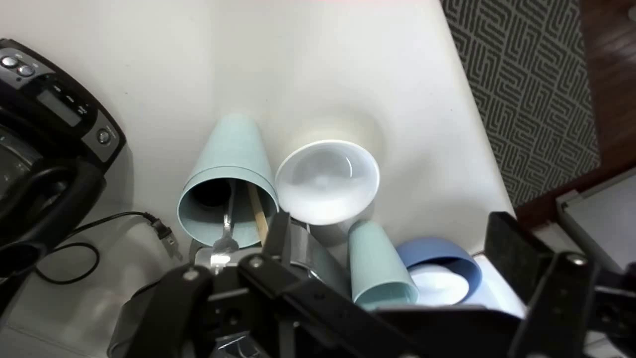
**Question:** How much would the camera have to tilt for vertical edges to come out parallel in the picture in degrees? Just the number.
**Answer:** 53

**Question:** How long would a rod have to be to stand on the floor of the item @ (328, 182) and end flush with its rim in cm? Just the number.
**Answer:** 2.4

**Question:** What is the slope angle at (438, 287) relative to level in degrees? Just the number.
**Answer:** 13

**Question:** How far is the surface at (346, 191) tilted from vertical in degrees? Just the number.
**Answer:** 65

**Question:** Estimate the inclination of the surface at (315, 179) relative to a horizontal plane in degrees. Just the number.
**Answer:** 1

